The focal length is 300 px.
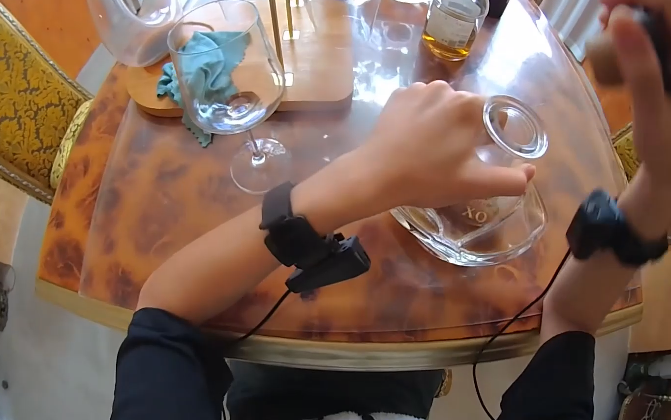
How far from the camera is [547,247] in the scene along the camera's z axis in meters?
0.34

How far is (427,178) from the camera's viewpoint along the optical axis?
0.623 feet

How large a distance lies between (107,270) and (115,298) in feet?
0.13

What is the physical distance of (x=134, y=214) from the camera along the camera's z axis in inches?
13.54

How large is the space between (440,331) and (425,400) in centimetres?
28.4

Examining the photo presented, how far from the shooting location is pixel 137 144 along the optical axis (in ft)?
1.24

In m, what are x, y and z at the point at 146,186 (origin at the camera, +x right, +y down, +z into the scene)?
(-0.258, -0.031, 0.356)

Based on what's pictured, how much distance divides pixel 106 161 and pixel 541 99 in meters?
0.75

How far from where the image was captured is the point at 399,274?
1.080 ft

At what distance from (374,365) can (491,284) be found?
20.2 cm

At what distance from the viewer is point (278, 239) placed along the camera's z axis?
0.21m

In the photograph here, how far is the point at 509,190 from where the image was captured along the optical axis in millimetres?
182

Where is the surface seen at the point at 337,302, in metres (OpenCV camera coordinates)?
(0.002, 0.100, 0.317)

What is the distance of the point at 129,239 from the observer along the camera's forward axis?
1.085ft

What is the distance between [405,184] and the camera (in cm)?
19.4

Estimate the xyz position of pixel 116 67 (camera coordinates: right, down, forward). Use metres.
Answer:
(-0.441, -0.286, 0.441)
